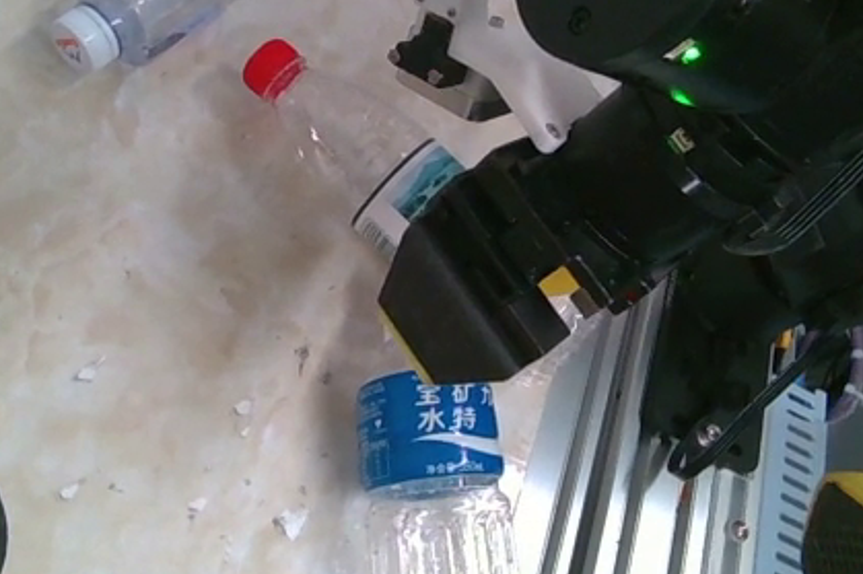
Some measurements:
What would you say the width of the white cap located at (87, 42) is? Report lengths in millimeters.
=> 32 millimeters
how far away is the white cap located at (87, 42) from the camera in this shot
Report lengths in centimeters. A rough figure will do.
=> 40 centimeters
